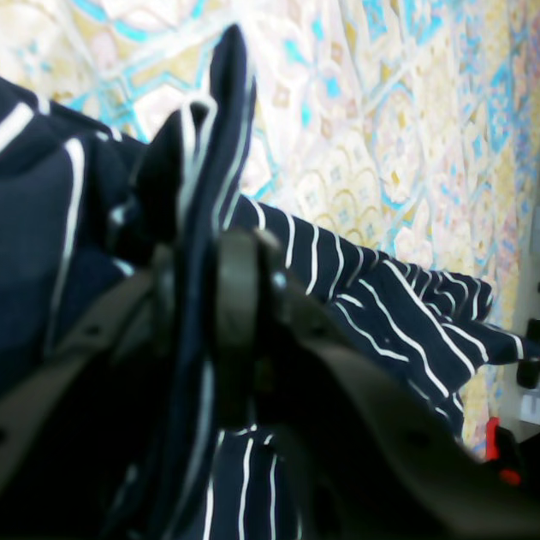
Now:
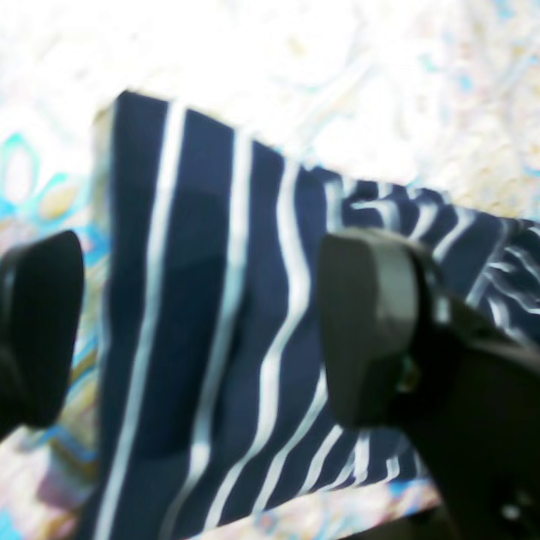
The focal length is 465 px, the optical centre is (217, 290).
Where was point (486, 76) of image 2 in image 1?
[354, 87]
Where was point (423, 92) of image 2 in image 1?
[283, 84]
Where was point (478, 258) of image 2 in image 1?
[334, 285]
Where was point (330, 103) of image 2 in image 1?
[161, 60]
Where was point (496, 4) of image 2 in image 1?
[371, 15]
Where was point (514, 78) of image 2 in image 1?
[381, 99]
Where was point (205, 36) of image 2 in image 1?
out of view
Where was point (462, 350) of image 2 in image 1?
on the gripper
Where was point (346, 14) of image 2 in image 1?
out of view
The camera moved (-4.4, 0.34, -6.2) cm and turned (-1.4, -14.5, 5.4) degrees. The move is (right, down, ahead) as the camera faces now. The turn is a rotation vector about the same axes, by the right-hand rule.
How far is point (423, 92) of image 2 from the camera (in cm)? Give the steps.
Match in image 1: (283, 84)
Lens distortion: small
Without the rotation = (283, 84) rotated by (1.4, 14.5, -5.4) degrees = (389, 44)
Shift in y = 44 - 92 = -48 px
Pixels from centre = 44 - 290 = -246 px
Depth = (focal length · move down - pixels from centre · move ahead) / shift = (465 · 0.34 - (-246) · (-6.2)) / (-48) = (158.1 - 1525.2) / (-48) = -1367.1 / (-48) = 28.5 cm
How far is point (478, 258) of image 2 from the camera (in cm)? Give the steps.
Match in image 1: (334, 285)
Lens distortion: small
Without the rotation = (334, 285) rotated by (1.4, 14.5, -5.4) degrees = (469, 254)
Shift in x = 469 - 478 = -9 px, too small to triangulate
Depth by eye ≈ 29.1 cm
